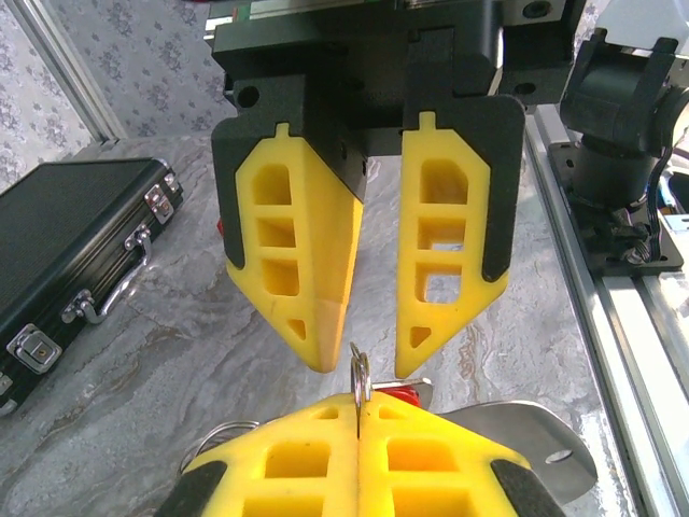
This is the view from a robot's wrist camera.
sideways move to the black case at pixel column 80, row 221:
left 28 cm
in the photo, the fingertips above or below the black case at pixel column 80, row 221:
below
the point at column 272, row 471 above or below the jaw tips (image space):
below
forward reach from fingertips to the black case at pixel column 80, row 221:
32 cm
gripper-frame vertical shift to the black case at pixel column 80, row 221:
down 8 cm
